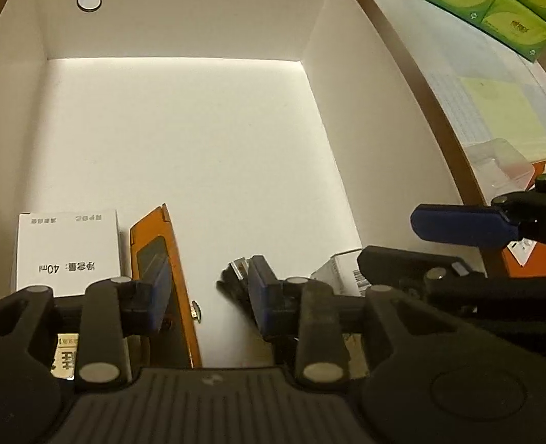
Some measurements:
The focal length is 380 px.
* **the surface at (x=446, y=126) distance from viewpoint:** 0.190 metres
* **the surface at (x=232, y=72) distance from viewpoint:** 0.318 metres
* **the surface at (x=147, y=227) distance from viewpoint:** 0.227 metres
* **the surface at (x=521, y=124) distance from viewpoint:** 0.419 metres
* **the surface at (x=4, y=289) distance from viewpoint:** 0.179 metres
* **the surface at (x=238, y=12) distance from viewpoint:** 0.277 metres
